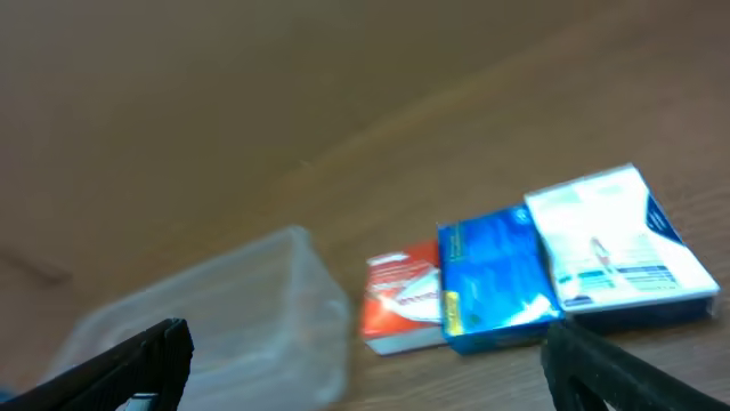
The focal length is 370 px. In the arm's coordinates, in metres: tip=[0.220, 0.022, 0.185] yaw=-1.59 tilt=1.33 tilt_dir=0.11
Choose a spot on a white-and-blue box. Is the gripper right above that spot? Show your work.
White-and-blue box: pixel (632, 280)
Spot straight below the gripper: below the image
Offset right in the image ≈ 0.098 m
Offset up in the image ≈ 0.089 m
Image right, in the arm's axes = (cos(yaw), sin(yaw)) = (cos(-1.59), sin(-1.59)) = (-0.019, -1.000)
Image up, in the arm's axes = (-sin(yaw), cos(yaw)) = (1.000, -0.019)
Move = offset right × image right + offset up × image up = 0.098 × (-0.019, -1.000) + 0.089 × (1.000, -0.019) = (0.087, -0.100) m
New position = tip + move = (0.220, 0.022) + (0.087, -0.100) = (0.307, -0.078) m
Length of the move = √(0.087² + (-0.100)²) = 0.133 m
Lined up (within 0.02 m)? 0.133 ≥ 0.02, so no
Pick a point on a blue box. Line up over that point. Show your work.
Blue box: pixel (500, 301)
Spot straight below the gripper: below the image
Offset right in the image ≈ 0.021 m
Offset up in the image ≈ 0.103 m
Image right, in the arm's axes = (cos(yaw), sin(yaw)) = (cos(-1.59), sin(-1.59)) = (-0.019, -1.000)
Image up, in the arm's axes = (-sin(yaw), cos(yaw)) = (1.000, -0.019)
Move = offset right × image right + offset up × image up = 0.021 × (-0.019, -1.000) + 0.103 × (1.000, -0.019) = (0.103, -0.023) m
New position = tip + move = (0.220, 0.022) + (0.103, -0.023) = (0.323, -0.001) m
Length of the move = √(0.103² + (-0.023)²) = 0.106 m
Lined up before moving (within 0.02 m)? 0.106 ≥ 0.02, so no
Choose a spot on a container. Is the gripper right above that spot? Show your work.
Container: pixel (259, 300)
Spot straight below the gripper: below the image
Offset right in the image ≈ -0.223 m
Offset up in the image ≈ 0.191 m
Image right, in the arm's axes = (cos(yaw), sin(yaw)) = (cos(-1.59), sin(-1.59)) = (-0.019, -1.000)
Image up, in the arm's axes = (-sin(yaw), cos(yaw)) = (1.000, -0.019)
Move = offset right × image right + offset up × image up = -0.223 × (-0.019, -1.000) + 0.191 × (1.000, -0.019) = (0.195, 0.219) m
New position = tip + move = (0.220, 0.022) + (0.195, 0.219) = (0.415, 0.241) m
Length of the move = √(0.195² + 0.219²) = 0.293 m
Lined up (within 0.02 m)? 0.293 ≥ 0.02, so no
